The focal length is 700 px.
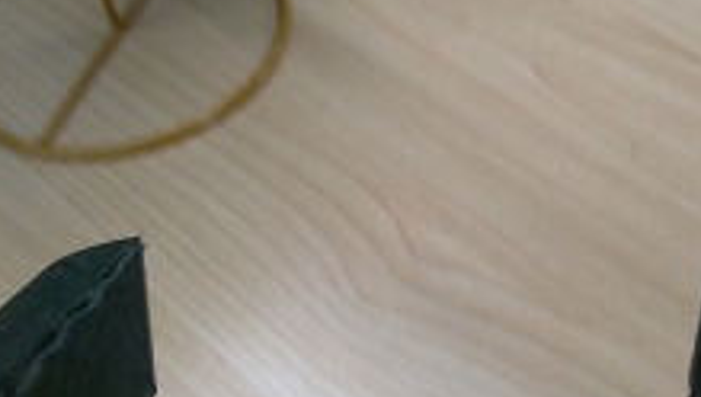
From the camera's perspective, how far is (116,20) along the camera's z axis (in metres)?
0.340

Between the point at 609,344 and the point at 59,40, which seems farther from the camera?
the point at 59,40

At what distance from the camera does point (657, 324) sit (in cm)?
24.0

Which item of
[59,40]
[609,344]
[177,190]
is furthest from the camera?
[59,40]

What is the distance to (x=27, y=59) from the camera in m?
0.332

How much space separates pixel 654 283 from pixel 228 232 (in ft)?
0.525

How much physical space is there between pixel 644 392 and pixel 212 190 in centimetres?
17.7

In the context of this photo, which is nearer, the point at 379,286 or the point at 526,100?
the point at 379,286

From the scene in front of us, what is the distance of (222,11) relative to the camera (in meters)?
0.346

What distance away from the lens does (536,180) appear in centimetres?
27.8

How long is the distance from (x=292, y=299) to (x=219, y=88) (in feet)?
0.370

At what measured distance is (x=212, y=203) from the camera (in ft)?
0.915

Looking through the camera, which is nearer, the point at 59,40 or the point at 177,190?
the point at 177,190

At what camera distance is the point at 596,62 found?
31.4cm

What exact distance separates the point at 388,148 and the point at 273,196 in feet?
0.171

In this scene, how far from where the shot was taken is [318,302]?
25.2 cm

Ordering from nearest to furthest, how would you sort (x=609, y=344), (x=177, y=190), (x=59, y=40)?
(x=609, y=344), (x=177, y=190), (x=59, y=40)

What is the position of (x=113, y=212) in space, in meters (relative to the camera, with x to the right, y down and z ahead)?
(-0.095, 0.006, 0.279)

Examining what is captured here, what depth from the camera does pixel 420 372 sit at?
0.770 feet

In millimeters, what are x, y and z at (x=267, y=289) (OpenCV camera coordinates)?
(-31, 34, 256)

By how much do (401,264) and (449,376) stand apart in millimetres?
46

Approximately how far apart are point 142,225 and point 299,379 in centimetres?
9.1

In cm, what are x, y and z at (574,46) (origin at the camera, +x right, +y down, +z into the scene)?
(10.3, -7.0, 32.1)
